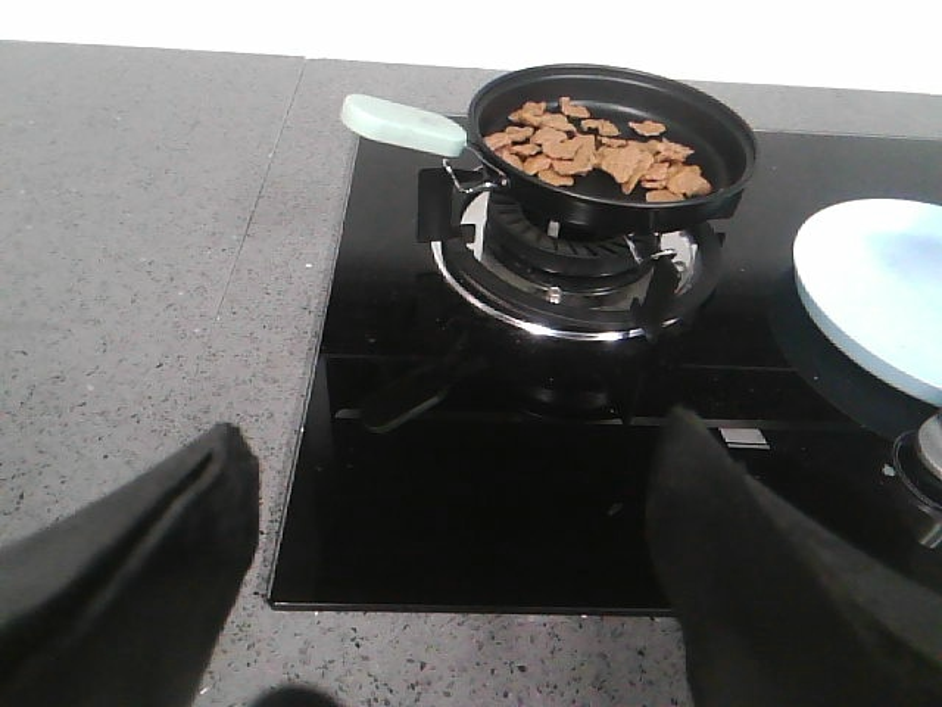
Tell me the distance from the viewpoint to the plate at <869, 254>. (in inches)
18.9 inches.

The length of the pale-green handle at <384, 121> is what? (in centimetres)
6.3 centimetres.

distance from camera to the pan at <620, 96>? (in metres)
0.477 metres.

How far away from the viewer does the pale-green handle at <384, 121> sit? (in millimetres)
335 millimetres.

